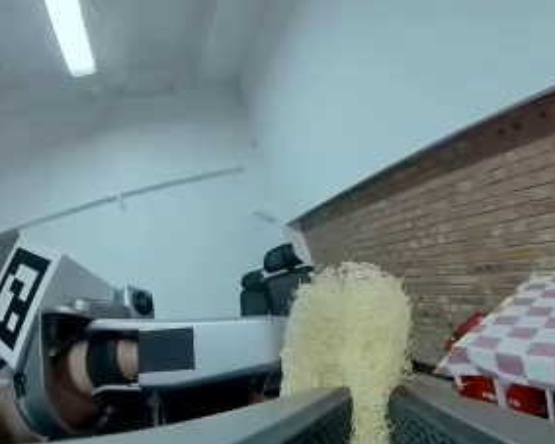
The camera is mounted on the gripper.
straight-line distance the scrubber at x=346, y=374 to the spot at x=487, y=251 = 140.8 cm
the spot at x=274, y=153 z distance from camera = 287.3 cm
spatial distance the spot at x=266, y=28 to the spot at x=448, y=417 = 288.5 cm
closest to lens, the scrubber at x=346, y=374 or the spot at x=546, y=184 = the scrubber at x=346, y=374
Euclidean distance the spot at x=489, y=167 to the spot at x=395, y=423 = 132.4 cm
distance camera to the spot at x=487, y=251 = 113.3 cm
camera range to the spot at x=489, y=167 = 103.9 cm
